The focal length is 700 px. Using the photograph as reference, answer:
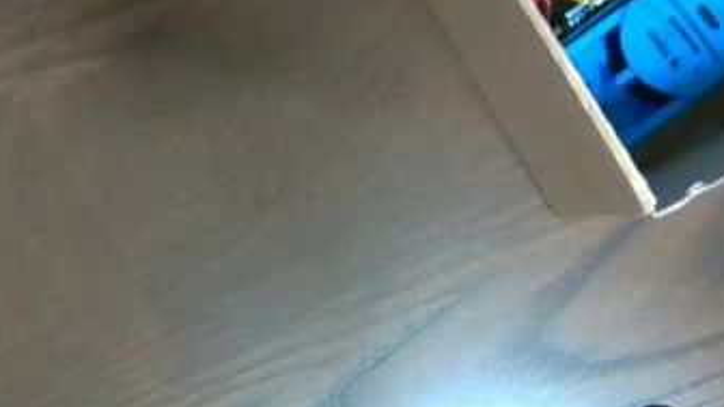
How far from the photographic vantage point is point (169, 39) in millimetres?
333

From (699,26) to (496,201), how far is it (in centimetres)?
11.3

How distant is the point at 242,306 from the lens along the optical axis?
1.081 feet

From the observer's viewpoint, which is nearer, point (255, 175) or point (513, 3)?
point (513, 3)

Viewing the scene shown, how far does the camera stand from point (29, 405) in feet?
1.061

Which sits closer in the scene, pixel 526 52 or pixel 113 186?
pixel 526 52

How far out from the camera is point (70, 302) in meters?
0.326

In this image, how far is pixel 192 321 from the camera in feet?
1.077

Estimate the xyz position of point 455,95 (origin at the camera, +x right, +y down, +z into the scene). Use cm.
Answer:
(4.3, -5.1, 33.8)

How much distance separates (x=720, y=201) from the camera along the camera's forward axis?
0.340 meters

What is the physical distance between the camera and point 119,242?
328 mm

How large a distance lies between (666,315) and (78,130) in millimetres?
292

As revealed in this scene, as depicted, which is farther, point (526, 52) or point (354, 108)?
point (354, 108)

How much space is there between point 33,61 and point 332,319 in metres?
0.194

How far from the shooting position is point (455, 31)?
324 mm

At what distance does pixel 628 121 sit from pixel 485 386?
136 millimetres

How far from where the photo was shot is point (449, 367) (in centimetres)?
33.2

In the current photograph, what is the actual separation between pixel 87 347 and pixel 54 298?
0.029 metres

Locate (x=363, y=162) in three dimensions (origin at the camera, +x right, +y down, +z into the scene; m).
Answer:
(0.000, -0.019, 0.335)

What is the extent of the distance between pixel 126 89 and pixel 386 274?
0.154 metres

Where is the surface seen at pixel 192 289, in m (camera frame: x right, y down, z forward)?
(-0.081, 0.041, 0.329)
